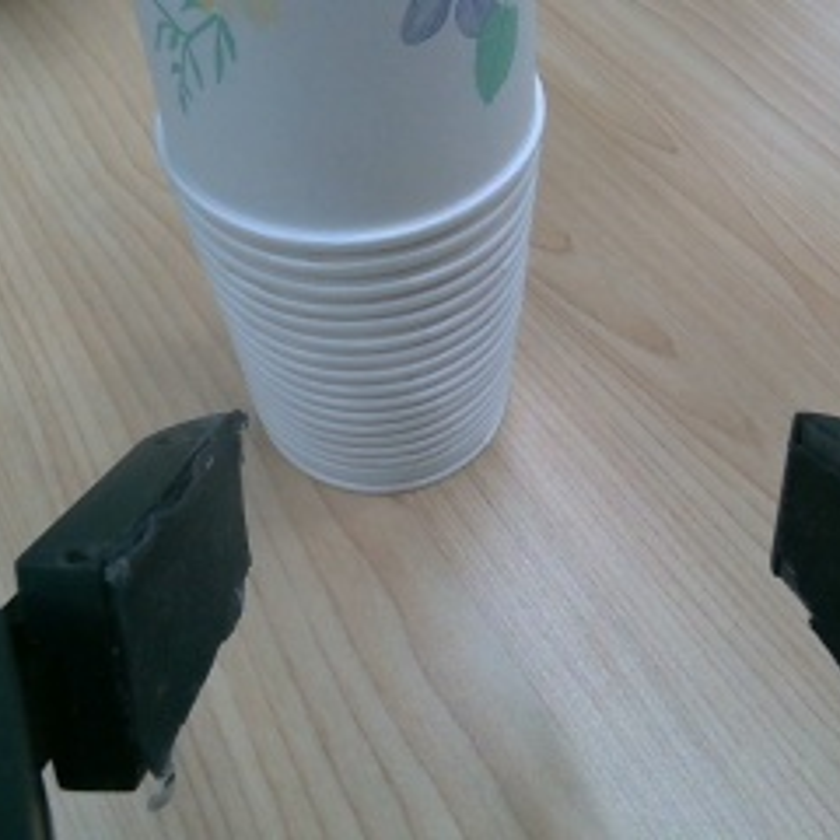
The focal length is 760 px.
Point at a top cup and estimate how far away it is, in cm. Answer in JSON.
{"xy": [344, 106], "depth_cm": 10.8}
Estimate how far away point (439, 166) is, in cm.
12.0
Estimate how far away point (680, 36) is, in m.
0.32
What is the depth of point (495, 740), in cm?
17.4
